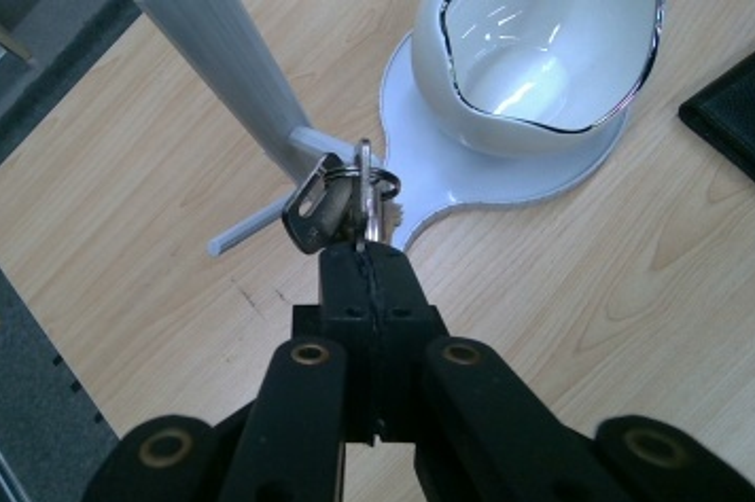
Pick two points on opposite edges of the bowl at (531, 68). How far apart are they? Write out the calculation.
Real span ≈ 12.3 cm
Edge pixels: (414, 78), (645, 78)
Span in pixels = 645 - 414 = 231 px
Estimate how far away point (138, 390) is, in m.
0.352
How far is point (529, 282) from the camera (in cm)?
30.4
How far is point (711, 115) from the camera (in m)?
0.283
